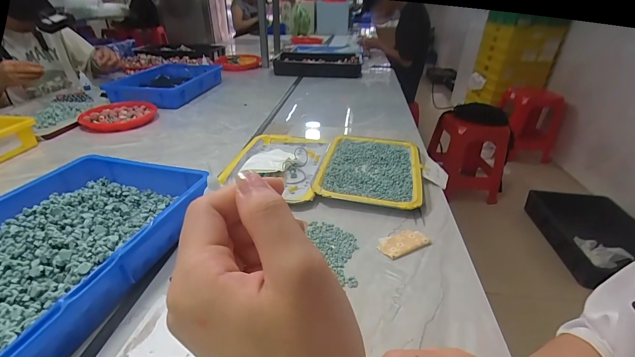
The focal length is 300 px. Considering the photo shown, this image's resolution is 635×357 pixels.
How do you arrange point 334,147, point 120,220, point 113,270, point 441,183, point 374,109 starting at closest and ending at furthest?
point 113,270 < point 120,220 < point 441,183 < point 334,147 < point 374,109

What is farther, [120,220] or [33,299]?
[120,220]

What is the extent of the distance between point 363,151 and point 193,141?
421mm

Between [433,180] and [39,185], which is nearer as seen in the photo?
[39,185]

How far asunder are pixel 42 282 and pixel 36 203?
0.178 meters

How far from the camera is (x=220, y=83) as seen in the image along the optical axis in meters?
1.271

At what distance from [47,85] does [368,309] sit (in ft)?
5.184

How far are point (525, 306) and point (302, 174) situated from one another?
1303 mm

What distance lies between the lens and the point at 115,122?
0.823m

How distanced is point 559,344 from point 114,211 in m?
0.575

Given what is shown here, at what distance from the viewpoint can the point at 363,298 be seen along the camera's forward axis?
0.354 meters

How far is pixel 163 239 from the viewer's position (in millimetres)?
406

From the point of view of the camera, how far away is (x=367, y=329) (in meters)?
0.321

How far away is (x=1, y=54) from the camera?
3.716 ft

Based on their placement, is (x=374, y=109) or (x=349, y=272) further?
(x=374, y=109)

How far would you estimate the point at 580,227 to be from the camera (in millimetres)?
1821

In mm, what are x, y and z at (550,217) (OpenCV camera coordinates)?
(1472, 249, 1907)

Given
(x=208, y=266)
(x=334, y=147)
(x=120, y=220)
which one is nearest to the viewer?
(x=208, y=266)

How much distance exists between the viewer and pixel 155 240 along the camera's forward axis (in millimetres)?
386

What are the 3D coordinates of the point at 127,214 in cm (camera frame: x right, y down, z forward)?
(-28.9, 5.5, 46.0)

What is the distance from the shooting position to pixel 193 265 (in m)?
0.108

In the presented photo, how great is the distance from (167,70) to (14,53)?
0.531 m

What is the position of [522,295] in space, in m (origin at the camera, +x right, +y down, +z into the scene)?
(0.908, 0.519, 1.335)
